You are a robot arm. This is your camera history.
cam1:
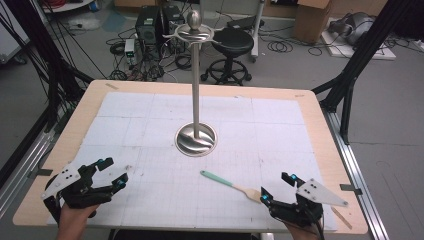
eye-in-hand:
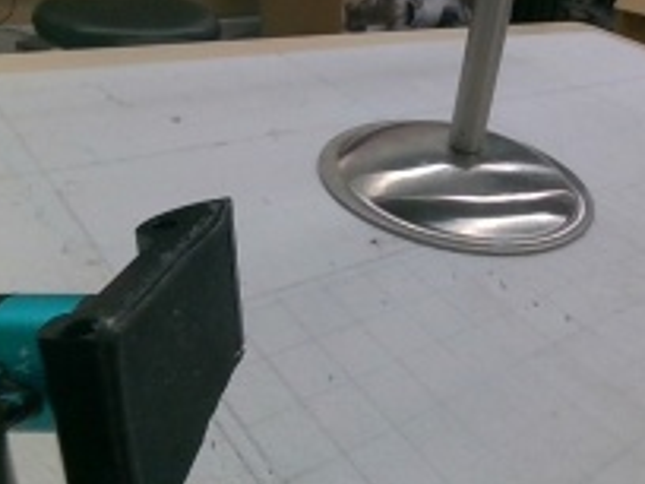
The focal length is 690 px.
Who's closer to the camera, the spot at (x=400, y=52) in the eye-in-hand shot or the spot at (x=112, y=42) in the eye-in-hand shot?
The spot at (x=400, y=52) in the eye-in-hand shot
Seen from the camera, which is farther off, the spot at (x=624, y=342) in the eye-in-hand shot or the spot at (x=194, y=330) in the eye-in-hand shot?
The spot at (x=624, y=342) in the eye-in-hand shot
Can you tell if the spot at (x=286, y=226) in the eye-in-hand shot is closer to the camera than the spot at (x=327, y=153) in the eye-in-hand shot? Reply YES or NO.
YES
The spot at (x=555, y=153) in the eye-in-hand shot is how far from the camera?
Roughly 16.2 inches
